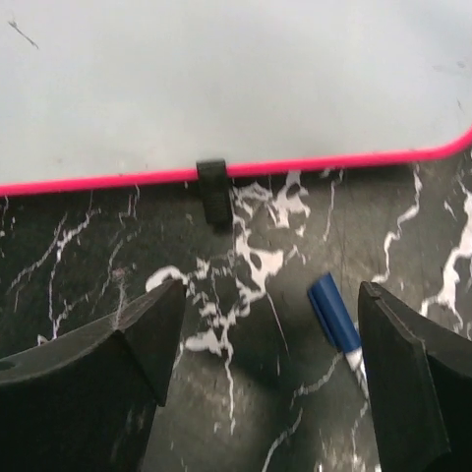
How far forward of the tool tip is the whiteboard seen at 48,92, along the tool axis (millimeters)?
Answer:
72 mm along the approach axis.
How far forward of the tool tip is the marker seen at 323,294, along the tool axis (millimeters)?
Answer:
36 mm along the approach axis.
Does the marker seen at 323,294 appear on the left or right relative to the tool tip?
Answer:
Right, as far as I can tell.
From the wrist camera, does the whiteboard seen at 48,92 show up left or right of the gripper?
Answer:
My answer: left.
